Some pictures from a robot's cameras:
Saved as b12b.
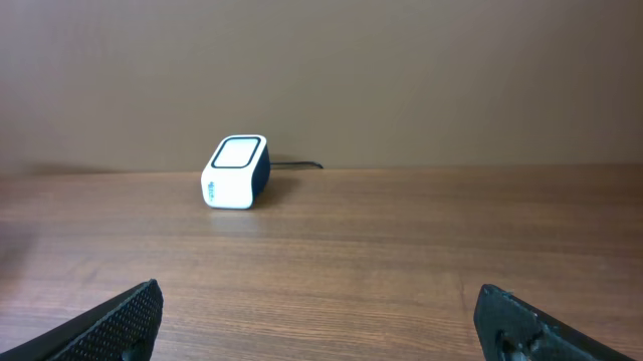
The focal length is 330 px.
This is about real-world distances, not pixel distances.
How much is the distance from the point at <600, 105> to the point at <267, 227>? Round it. 56 cm
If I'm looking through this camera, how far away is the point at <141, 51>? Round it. 60 cm
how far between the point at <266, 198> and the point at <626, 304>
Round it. 46 cm
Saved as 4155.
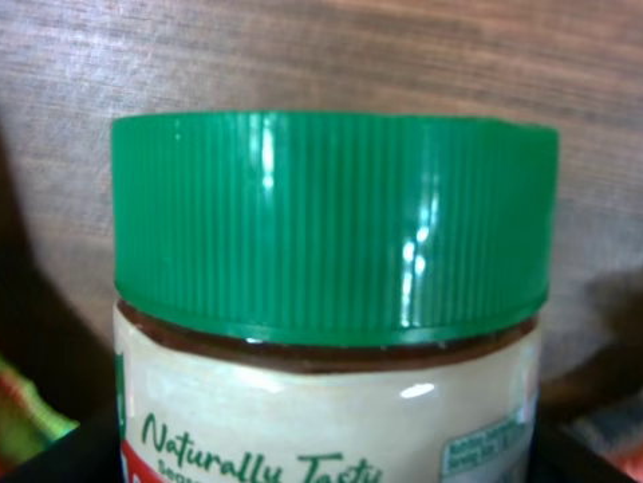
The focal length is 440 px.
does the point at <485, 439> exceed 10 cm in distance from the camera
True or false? False
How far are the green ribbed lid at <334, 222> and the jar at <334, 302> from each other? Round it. 1 cm
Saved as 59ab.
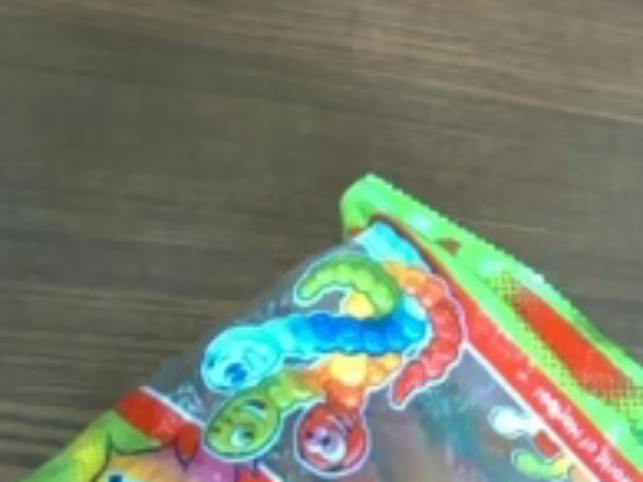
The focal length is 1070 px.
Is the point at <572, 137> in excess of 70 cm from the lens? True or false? False
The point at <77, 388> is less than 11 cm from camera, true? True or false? False
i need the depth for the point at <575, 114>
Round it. 34 cm
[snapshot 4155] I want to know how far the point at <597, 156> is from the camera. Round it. 10 cm
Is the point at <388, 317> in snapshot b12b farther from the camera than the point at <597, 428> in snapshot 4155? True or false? True
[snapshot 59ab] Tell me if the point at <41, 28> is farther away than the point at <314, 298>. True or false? True
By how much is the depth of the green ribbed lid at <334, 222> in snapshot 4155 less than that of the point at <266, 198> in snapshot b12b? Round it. 51 cm
